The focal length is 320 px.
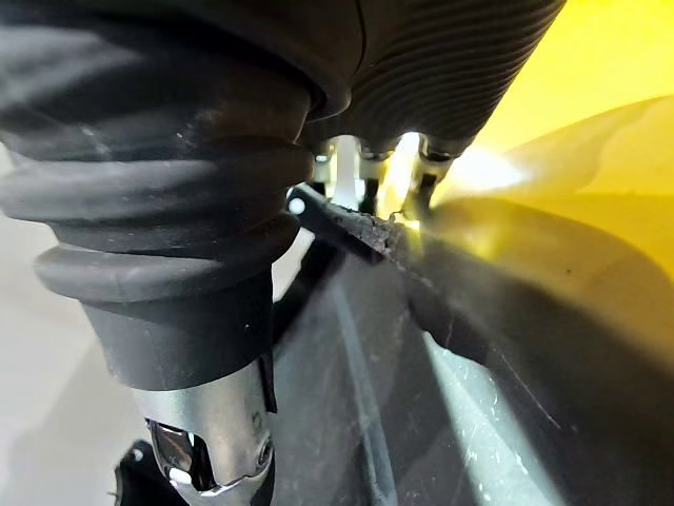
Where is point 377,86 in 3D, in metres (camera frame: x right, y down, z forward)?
(0.012, -0.044, 0.078)

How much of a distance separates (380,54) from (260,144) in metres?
0.034

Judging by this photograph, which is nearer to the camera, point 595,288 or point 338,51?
point 338,51

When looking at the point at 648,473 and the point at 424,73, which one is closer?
the point at 424,73

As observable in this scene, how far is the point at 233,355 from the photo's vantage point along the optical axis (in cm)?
7.6

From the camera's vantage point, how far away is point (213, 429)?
0.081m

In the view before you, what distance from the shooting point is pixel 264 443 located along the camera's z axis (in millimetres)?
99

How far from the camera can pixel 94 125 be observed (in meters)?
0.045

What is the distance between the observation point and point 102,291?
57 mm

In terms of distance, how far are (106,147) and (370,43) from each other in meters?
0.049

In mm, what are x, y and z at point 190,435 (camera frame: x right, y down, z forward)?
(-35, 42, 80)

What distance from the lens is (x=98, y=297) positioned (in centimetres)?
5.8

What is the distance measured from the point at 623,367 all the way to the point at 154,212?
0.162 metres

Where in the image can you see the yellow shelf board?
(591,85)

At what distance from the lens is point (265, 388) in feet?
0.298

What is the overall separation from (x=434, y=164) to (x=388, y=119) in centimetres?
5.0

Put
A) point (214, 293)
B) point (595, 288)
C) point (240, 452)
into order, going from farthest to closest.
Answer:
point (595, 288)
point (240, 452)
point (214, 293)

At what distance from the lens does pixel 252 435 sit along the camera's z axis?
9.1cm
